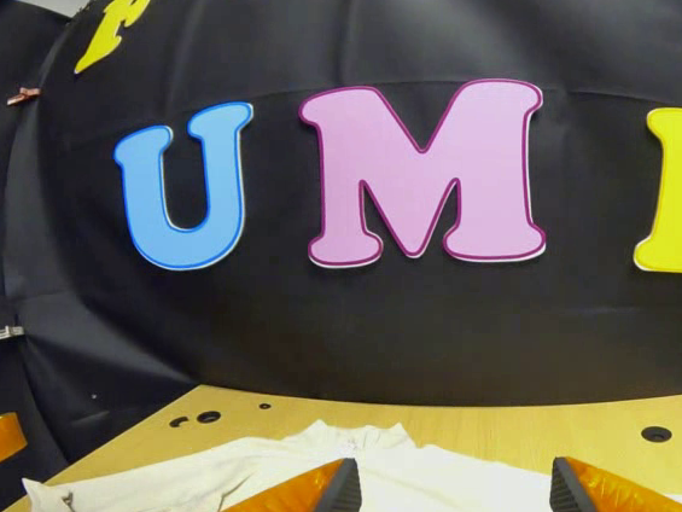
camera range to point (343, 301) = 26.0 in.
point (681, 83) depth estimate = 15.4 in.
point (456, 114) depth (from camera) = 20.7 in.
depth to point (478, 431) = 21.9 in.
